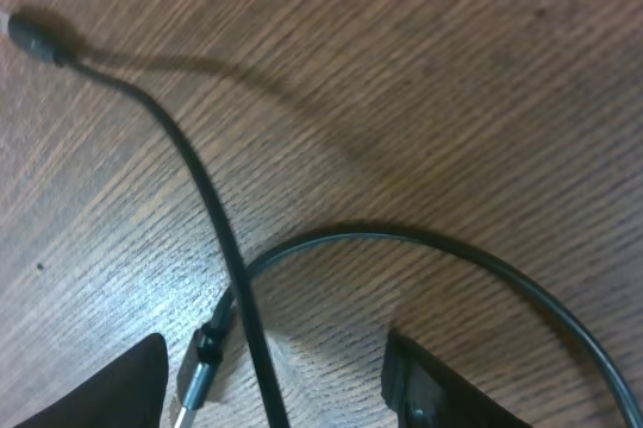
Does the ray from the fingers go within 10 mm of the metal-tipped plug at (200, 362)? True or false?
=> false
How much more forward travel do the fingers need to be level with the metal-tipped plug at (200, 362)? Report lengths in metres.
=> 0.013
